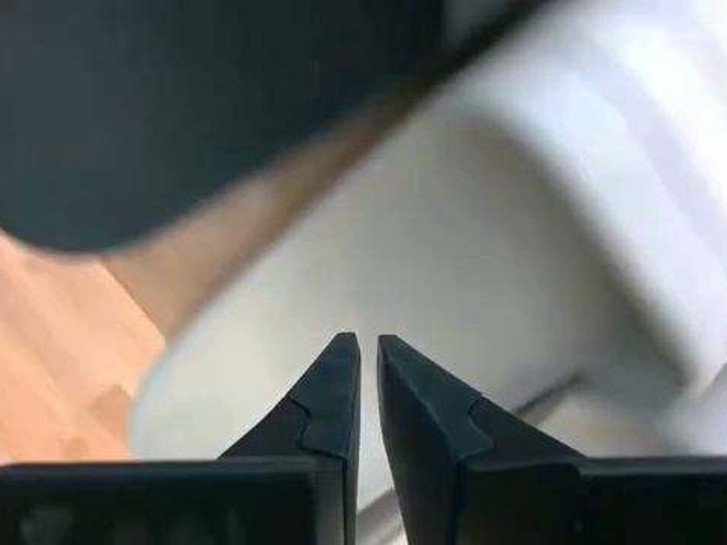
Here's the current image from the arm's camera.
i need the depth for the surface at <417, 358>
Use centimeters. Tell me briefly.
From where the picture was taken, the surface at <417, 358> is about 9.3 centimeters away.
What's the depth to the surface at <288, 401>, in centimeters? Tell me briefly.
The range from the camera to the surface at <288, 401> is 7.3 centimeters.
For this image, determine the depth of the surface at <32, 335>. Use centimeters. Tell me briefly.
The surface at <32, 335> is at a depth of 29.5 centimeters.
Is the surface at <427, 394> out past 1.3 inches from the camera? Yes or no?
yes
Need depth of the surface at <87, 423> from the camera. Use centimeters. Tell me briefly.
The surface at <87, 423> sits 31.2 centimeters from the camera.
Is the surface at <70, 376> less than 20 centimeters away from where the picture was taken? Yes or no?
no
